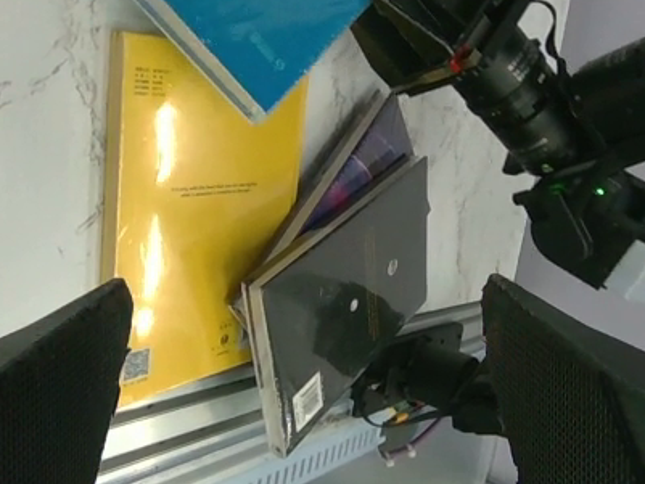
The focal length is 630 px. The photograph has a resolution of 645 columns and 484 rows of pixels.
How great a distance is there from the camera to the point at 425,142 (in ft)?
1.975

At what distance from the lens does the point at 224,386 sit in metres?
0.461

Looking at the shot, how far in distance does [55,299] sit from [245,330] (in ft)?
0.459

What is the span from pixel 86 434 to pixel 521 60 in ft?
1.170

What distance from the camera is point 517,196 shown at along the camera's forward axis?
0.443m

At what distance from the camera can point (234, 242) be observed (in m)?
0.414

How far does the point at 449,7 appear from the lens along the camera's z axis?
37.2 centimetres

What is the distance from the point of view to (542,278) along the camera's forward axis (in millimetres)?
892

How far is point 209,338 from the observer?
1.371 feet

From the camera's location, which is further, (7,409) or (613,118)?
(613,118)

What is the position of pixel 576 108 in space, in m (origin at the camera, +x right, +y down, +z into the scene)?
(0.159, -0.084, 0.393)

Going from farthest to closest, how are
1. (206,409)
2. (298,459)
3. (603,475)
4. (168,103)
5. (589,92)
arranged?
(298,459) > (206,409) > (589,92) > (168,103) > (603,475)

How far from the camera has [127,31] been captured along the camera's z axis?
335mm

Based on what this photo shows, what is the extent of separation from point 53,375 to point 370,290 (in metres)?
0.402

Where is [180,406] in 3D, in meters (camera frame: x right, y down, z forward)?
(-0.096, 0.111, 0.431)

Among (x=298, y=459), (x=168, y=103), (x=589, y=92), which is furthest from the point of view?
(x=298, y=459)

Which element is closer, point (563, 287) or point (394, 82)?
point (394, 82)

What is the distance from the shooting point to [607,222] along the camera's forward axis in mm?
419

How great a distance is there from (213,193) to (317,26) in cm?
12.1

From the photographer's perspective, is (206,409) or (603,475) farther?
(206,409)

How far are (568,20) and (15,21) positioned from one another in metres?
0.755

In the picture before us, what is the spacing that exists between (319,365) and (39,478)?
364 mm

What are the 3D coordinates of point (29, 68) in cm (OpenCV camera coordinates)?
(-14.3, -8.5, 29.9)
